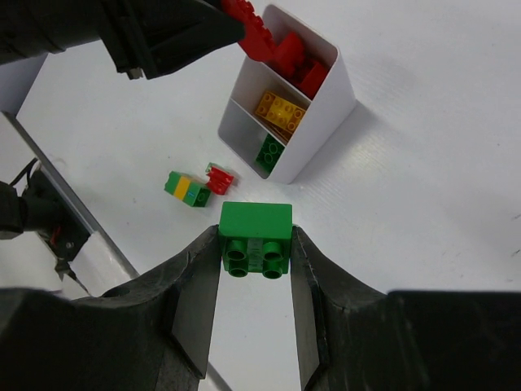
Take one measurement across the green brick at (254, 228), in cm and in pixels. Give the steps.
True span: about 3.2 cm
Edges: (253, 272), (256, 203)
Span in pixels = sqrt((256 - 253)^2 + (272 - 203)^2) = 69 px
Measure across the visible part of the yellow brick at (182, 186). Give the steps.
True span: about 3.2 cm
Edges: (178, 198), (186, 177)
Span in pixels = sqrt((186 - 178)^2 + (198 - 177)^2) = 22 px
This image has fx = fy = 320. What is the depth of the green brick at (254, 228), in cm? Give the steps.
Distance = focal length * true span / span in pixels = 320 * 3.2 / 69 = 14.8 cm
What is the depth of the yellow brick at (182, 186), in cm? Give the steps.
Distance = focal length * true span / span in pixels = 320 * 3.2 / 22 = 46.5 cm
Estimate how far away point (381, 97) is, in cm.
38.5
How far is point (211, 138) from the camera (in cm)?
48.0
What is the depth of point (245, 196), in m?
0.452
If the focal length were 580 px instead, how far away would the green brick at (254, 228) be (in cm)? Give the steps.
Distance = focal length * true span / span in pixels = 580 * 3.2 / 69 = 26.9 cm
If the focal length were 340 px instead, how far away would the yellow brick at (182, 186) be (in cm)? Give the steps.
Distance = focal length * true span / span in pixels = 340 * 3.2 / 22 = 49.5 cm
